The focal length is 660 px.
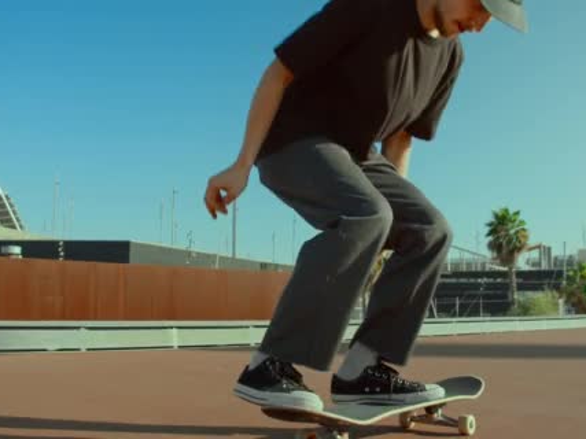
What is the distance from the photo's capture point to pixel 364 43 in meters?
2.37

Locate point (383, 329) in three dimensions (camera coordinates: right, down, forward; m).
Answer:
(0.35, 0.42, 2.51)

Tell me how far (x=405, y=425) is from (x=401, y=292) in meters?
0.51

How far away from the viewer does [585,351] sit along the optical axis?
25.6 feet

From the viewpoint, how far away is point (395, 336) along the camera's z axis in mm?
2502

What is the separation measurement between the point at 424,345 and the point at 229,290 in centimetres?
921

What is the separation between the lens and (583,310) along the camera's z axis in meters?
37.3

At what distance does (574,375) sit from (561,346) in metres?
4.58

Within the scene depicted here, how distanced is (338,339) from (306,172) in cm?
59

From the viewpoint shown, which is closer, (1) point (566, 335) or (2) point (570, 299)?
(1) point (566, 335)

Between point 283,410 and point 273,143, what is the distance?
97 centimetres

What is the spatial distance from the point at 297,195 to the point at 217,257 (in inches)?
1810

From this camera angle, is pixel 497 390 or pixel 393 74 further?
pixel 497 390

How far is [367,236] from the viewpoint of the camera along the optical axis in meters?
2.20

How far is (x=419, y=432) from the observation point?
246cm

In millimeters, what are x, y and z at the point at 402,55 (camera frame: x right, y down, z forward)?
(400, -598, 2394)

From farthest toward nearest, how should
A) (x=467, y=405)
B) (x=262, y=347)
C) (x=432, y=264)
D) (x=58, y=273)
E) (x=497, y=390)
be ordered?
(x=58, y=273) → (x=497, y=390) → (x=467, y=405) → (x=432, y=264) → (x=262, y=347)

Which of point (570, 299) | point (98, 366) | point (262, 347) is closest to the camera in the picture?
point (262, 347)

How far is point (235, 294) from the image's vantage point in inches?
721

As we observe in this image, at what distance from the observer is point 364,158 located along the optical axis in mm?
2529

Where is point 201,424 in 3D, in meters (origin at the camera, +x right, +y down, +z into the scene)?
(-0.37, 0.82, 2.62)

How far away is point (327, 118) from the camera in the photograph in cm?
243

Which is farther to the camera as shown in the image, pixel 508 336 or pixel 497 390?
pixel 508 336
